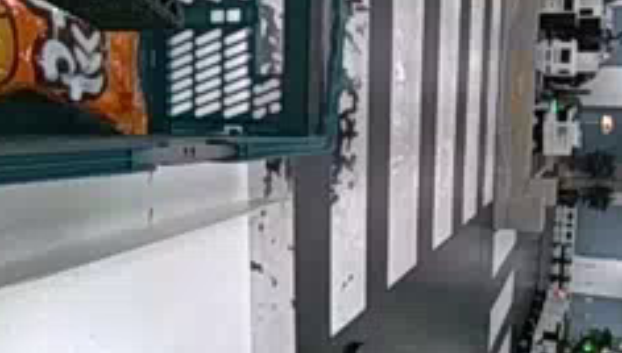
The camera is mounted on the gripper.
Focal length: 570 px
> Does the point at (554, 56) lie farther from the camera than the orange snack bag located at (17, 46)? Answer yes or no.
yes
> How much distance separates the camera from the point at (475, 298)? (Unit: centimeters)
573.2 cm
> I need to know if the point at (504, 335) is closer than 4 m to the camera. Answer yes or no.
no
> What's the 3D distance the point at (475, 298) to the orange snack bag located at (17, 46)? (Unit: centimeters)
589.1 cm
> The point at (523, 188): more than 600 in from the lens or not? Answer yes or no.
no
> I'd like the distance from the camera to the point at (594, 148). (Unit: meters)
13.528 m
